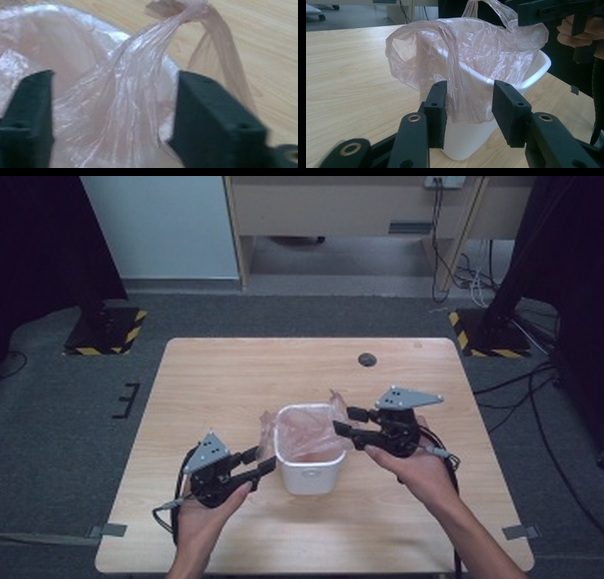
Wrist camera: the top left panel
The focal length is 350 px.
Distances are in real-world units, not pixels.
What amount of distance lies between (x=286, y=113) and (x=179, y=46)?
0.429 ft

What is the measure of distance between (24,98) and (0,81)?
0.294 feet

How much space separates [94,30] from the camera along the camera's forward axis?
0.179 metres

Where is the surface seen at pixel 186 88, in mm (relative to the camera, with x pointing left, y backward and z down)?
(-9, -93, 1)

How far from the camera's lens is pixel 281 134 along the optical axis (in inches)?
12.78

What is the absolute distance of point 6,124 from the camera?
0.069m

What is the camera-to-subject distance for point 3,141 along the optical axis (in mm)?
67

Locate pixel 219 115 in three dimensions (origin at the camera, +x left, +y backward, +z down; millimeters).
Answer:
(-15, -80, 7)

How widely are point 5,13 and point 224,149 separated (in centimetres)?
14.6

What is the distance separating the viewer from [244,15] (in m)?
0.449

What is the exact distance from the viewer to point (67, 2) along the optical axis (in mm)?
484

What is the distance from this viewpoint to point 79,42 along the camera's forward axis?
176 mm

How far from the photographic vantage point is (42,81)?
3.59 inches

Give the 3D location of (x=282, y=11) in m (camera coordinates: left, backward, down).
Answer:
(-0.159, -0.452, -0.088)

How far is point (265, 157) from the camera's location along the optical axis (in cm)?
7.5

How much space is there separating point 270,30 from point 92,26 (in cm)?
29.8
